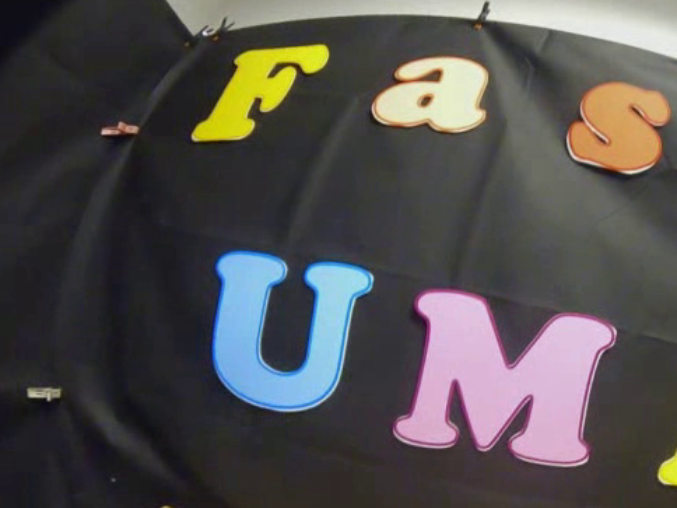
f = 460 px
### closer to camera: the spot at pixel <392, 405> or the spot at pixel <411, 136>?
A) the spot at pixel <392, 405> B) the spot at pixel <411, 136>
A

### closer to camera: the spot at pixel <203, 269> or the spot at pixel <308, 392>?
A) the spot at pixel <203, 269> B) the spot at pixel <308, 392>
B

### closer to camera: the spot at pixel <453, 459> or the spot at pixel <223, 121>?
A) the spot at pixel <223, 121> B) the spot at pixel <453, 459>
B

### Give the 3D distance separating the spot at pixel <411, 136> and the spot at pixel <453, 459>.
A) 0.731m B) 0.241m C) 0.420m D) 0.138m
A

### Please verify whether the lens is less than 1m from the spot at pixel <609, 393>.
A) Yes B) No
A

### Could you tell me how far apart the spot at pixel <203, 269> and the spot at pixel <223, 121> really are?
A) 0.697m B) 0.456m
B

